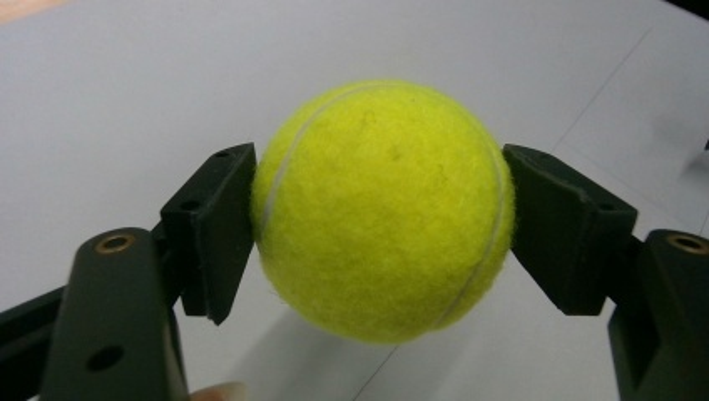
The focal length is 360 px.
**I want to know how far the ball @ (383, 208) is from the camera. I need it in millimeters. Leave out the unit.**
71

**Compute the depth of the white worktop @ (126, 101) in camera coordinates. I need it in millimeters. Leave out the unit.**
212

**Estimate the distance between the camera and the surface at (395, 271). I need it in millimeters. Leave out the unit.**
73

